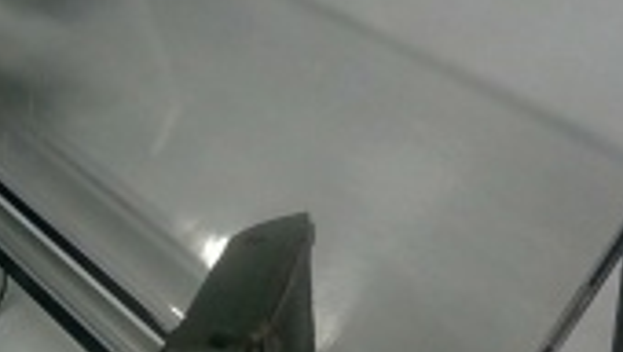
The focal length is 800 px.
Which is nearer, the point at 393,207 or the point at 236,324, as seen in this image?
the point at 236,324

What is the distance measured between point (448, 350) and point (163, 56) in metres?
0.12

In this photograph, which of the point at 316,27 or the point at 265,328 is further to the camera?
the point at 316,27

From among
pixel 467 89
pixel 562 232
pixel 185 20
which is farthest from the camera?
pixel 185 20

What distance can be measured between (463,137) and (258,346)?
0.11m

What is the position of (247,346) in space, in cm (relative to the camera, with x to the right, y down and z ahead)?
(-0.6, 1.6, 7.4)

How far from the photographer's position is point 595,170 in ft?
0.54

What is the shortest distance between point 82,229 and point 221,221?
36 mm

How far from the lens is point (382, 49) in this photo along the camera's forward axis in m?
0.20

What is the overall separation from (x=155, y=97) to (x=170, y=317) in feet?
0.22

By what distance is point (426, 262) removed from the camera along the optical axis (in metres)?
0.16

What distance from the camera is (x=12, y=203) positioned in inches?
8.11

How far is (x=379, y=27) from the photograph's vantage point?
8.15 inches

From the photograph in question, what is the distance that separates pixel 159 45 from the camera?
0.742ft

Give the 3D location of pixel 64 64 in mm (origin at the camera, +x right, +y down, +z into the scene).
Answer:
(-68, -31, 233)

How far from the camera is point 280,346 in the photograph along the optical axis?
82 millimetres

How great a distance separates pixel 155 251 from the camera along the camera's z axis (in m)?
0.18

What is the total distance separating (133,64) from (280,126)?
0.05 m

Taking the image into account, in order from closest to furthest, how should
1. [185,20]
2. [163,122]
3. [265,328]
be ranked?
[265,328] < [163,122] < [185,20]

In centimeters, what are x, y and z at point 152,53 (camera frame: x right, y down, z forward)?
(-4.3, -3.3, 22.6)

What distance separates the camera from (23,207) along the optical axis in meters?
0.20

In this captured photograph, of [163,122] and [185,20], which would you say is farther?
[185,20]
